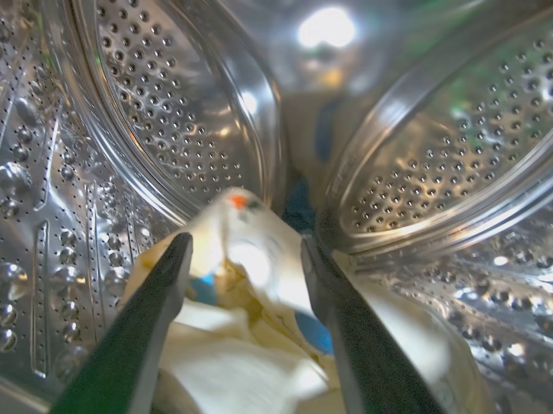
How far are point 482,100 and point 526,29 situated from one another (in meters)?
0.058

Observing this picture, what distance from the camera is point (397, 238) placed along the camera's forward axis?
0.319m

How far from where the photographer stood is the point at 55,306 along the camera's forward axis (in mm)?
192

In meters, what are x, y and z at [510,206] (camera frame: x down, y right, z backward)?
(-0.001, 0.214, -0.274)

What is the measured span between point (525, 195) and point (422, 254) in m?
0.102

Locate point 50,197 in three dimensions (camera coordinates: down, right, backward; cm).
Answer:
(-0.8, -18.9, -21.5)

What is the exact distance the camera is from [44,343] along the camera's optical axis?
0.578 feet

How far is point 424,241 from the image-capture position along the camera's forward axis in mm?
309

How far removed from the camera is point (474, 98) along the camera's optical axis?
251 millimetres

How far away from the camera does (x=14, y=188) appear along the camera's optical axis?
0.191m

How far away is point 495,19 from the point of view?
22.2 centimetres

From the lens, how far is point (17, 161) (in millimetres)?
195

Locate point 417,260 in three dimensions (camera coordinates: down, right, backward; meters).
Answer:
(0.055, 0.145, -0.307)

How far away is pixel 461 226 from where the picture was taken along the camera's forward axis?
0.968 feet
